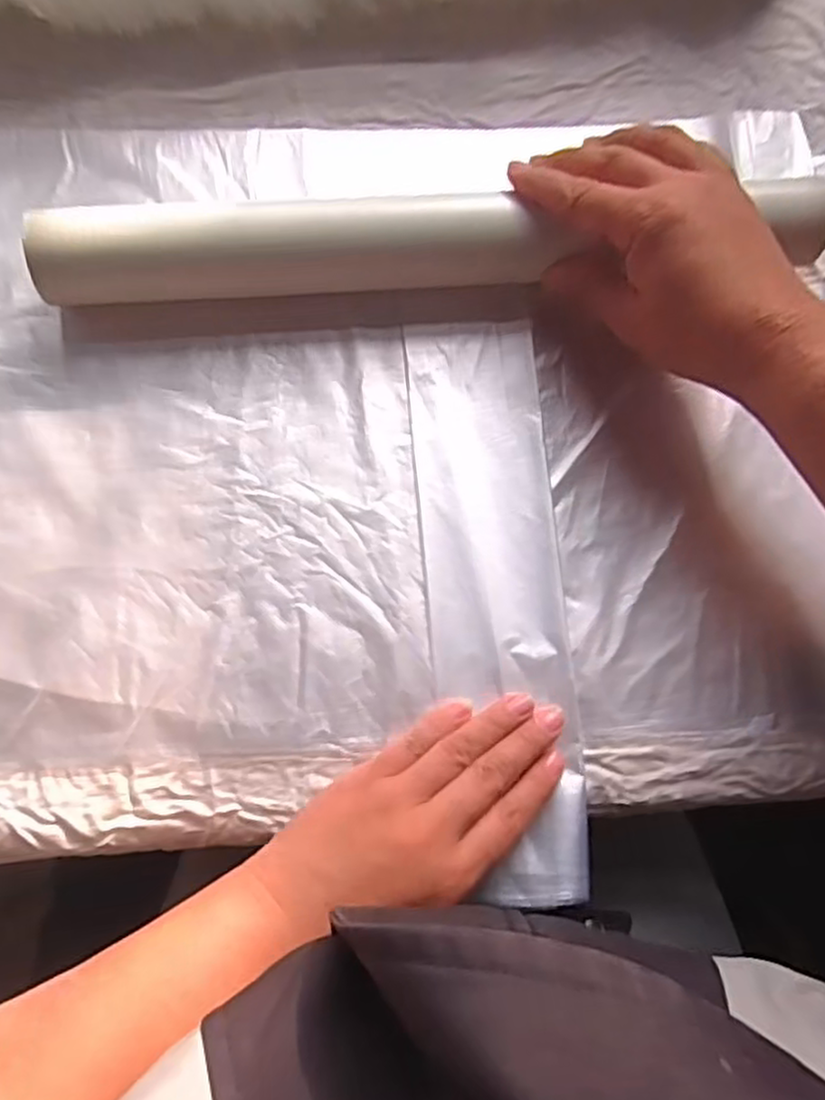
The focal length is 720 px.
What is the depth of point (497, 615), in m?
0.327
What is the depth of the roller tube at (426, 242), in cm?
33.2
